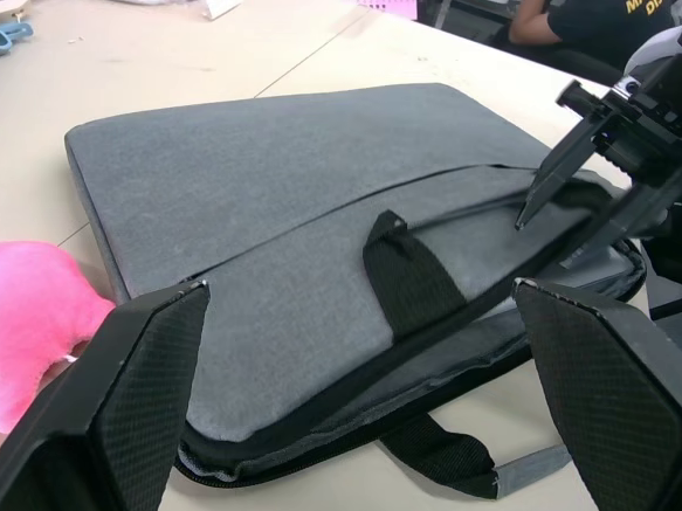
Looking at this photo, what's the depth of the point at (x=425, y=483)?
roughly 8.3 in
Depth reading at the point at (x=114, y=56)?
roughly 18.8 in
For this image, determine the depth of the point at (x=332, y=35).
roughly 24.0 in
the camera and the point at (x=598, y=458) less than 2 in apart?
no
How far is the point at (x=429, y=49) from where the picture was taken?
roughly 24.6 in
